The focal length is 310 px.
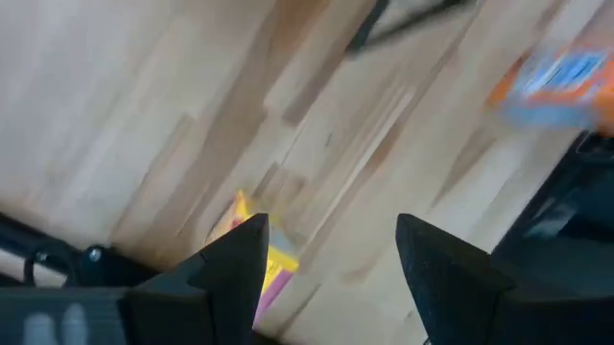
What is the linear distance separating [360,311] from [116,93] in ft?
1.198

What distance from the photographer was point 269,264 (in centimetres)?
22.0

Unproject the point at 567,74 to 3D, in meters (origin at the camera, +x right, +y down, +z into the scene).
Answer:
(0.247, -0.097, 0.294)

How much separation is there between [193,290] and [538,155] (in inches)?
18.55

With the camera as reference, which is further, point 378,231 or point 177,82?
point 378,231

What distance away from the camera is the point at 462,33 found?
1.128ft

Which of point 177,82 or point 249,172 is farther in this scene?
point 249,172

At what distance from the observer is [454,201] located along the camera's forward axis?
0.387m

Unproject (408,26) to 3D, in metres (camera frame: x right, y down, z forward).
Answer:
(0.106, -0.159, 0.329)

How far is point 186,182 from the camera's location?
31.6cm

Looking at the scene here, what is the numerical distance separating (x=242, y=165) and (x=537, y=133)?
1.212 feet

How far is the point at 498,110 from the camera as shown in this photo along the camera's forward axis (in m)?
0.373

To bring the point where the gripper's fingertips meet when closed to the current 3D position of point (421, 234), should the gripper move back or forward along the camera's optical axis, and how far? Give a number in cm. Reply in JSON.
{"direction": "back", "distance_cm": 2.1}

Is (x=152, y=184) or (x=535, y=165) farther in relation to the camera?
(x=535, y=165)

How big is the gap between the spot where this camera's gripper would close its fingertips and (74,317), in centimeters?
8.3

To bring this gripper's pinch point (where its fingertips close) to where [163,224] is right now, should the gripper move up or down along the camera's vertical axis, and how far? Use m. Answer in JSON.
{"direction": "down", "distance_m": 0.032}

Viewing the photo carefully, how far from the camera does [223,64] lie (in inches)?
11.79

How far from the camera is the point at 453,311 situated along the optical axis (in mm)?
74

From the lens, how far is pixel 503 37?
355 mm

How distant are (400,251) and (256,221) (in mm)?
49

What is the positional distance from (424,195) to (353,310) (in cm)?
16.8

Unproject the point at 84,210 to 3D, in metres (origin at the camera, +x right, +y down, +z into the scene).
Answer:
(-0.219, 0.034, 0.300)

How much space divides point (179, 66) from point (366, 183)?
0.751 feet

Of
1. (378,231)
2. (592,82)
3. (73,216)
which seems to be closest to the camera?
(592,82)

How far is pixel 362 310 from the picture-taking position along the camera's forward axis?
39.3cm

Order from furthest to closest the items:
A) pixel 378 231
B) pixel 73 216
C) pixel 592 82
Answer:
pixel 378 231 → pixel 73 216 → pixel 592 82

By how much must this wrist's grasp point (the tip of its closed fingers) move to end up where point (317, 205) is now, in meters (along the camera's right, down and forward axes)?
(-0.001, 0.015, 0.241)
